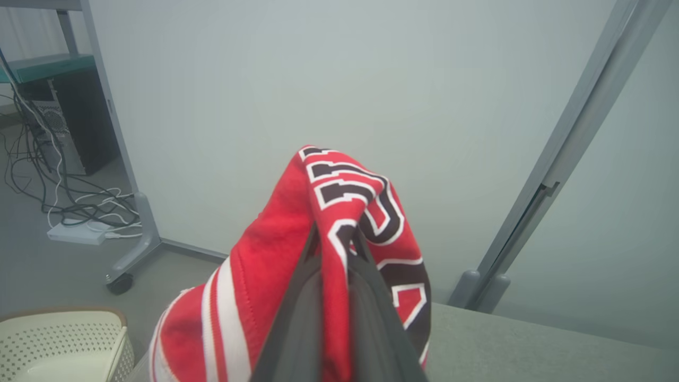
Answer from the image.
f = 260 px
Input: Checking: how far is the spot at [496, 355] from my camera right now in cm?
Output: About 32.1 cm.
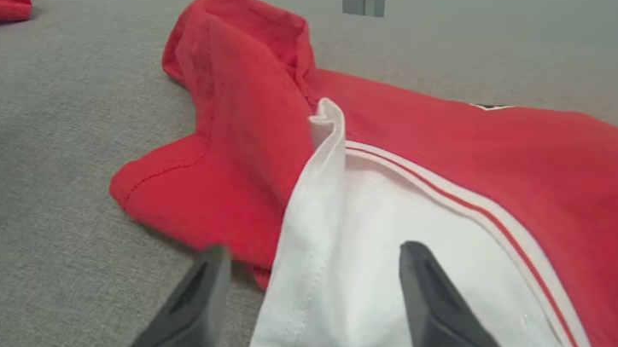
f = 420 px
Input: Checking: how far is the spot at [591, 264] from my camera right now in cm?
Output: About 15.7 cm.
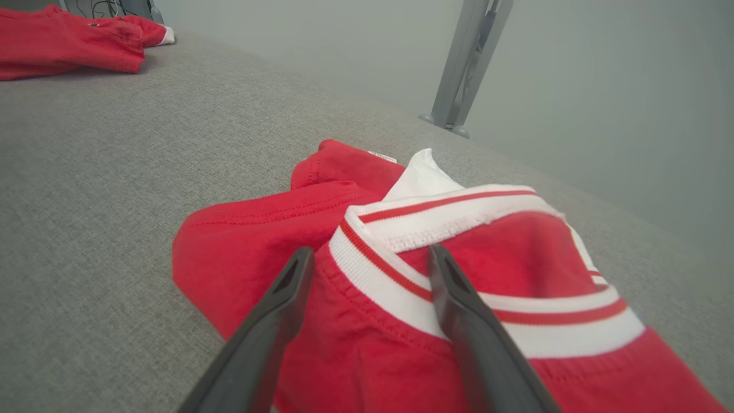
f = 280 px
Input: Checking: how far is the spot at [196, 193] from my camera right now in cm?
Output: About 17.2 cm.
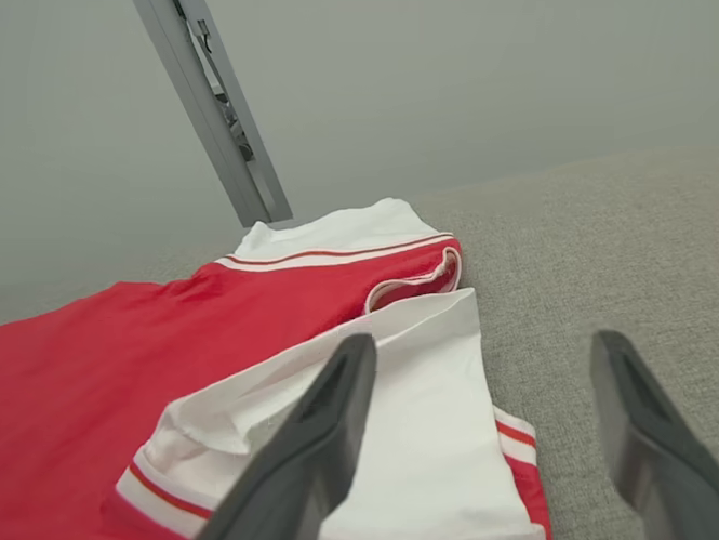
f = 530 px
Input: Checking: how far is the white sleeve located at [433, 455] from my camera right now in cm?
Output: About 18.0 cm.
